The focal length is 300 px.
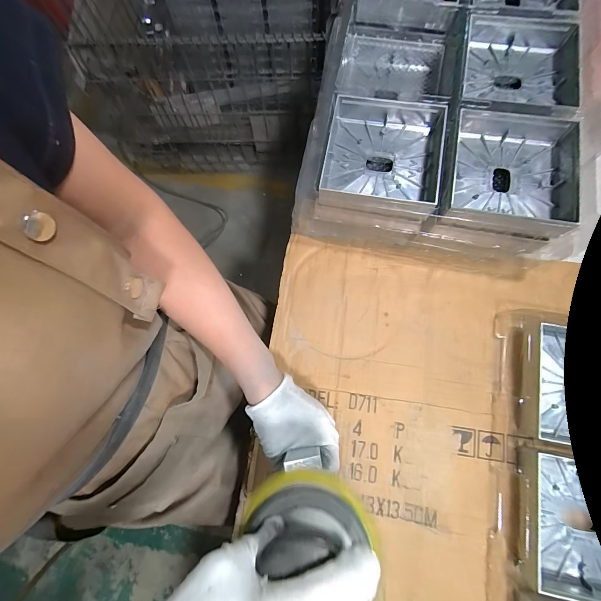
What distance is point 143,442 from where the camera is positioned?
31.0 cm

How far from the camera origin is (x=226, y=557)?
0.580 feet

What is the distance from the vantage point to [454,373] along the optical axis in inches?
15.89

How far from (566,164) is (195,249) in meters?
0.45

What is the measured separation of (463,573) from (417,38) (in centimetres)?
71.2

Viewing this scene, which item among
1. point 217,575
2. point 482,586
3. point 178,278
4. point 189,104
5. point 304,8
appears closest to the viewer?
point 217,575

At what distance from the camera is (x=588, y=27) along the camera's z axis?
16.13 inches

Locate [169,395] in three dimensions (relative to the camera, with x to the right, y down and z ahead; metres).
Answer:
(-0.143, 0.104, 0.332)

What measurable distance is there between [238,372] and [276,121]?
39.77 inches

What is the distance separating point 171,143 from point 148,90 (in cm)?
20.2

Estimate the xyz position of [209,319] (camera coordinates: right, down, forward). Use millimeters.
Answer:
(-94, 19, 313)

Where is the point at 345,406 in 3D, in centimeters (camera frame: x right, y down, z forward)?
(5.9, 13.8, 39.5)

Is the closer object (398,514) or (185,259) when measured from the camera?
(185,259)

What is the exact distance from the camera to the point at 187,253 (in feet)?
1.02

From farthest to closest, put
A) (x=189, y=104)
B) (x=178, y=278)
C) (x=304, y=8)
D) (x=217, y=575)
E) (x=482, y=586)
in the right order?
(x=189, y=104), (x=304, y=8), (x=482, y=586), (x=178, y=278), (x=217, y=575)

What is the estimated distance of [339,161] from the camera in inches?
15.59

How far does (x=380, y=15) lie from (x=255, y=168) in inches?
35.86

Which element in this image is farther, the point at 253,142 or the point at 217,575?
the point at 253,142

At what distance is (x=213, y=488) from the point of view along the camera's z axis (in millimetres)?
431

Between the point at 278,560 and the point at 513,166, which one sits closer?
the point at 278,560

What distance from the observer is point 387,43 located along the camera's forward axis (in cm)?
45.6

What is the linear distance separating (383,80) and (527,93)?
0.640ft

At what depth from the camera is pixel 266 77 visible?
0.93 meters
